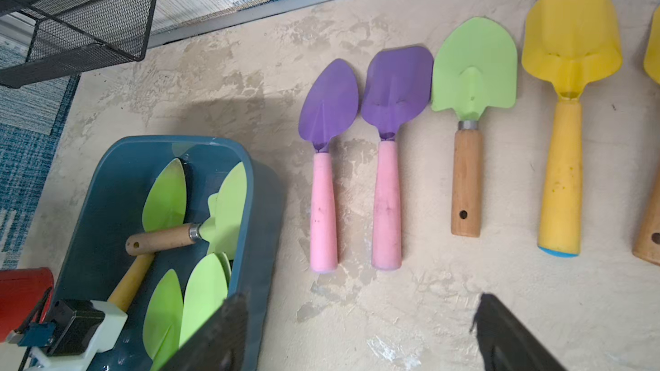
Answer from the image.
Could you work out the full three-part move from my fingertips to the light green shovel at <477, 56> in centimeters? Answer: 10.2 centimetres to the right / 3.1 centimetres up / 21.8 centimetres forward
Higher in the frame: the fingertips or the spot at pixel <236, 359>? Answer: the fingertips
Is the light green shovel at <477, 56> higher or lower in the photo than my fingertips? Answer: higher
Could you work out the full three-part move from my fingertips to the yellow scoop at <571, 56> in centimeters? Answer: 15.4 centimetres to the right / 4.1 centimetres up / 16.9 centimetres forward
